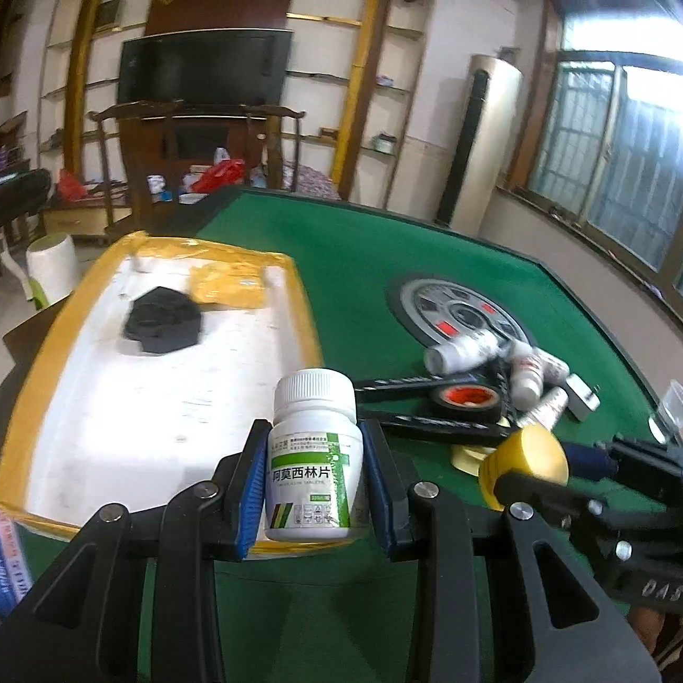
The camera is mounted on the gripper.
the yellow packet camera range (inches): 12
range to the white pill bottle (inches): 4
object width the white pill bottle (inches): 1
